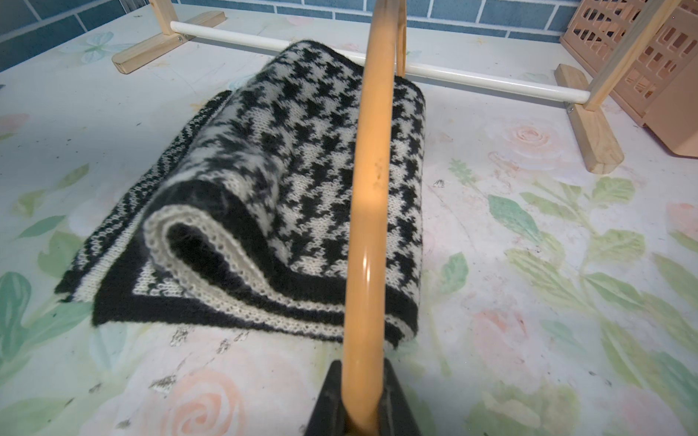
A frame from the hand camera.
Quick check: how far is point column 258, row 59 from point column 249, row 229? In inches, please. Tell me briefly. About 14.3 inches.
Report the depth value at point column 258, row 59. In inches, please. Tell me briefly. About 15.4 inches.
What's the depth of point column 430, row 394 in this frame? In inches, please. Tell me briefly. Estimated at 5.3 inches.
